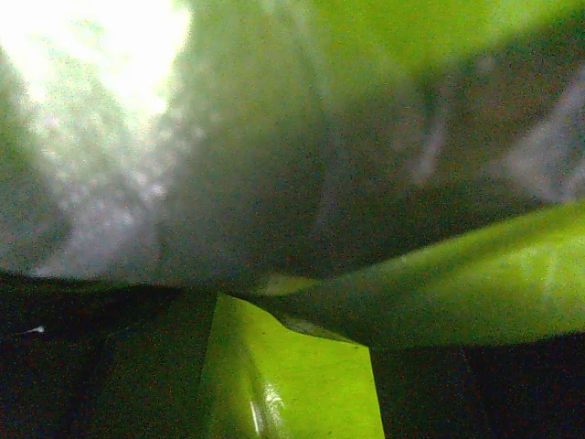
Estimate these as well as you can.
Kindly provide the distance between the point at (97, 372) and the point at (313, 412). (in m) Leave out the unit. 0.165
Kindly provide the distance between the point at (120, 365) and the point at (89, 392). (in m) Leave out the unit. 0.008
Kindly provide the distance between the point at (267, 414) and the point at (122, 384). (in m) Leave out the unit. 0.150
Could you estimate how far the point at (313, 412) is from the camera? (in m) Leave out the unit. 0.197
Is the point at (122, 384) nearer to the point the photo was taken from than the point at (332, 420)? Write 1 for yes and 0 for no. 1
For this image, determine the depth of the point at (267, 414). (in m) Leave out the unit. 0.197
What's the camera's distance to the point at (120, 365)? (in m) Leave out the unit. 0.068
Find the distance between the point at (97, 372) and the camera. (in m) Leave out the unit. 0.060
